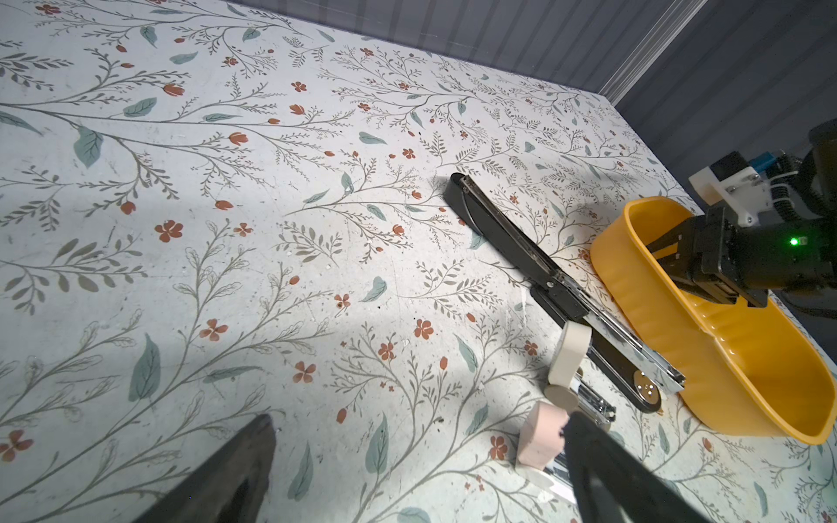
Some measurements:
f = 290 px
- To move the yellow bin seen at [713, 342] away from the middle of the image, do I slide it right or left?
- Right
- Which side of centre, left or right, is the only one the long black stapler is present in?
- Right
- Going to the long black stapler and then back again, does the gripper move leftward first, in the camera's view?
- No
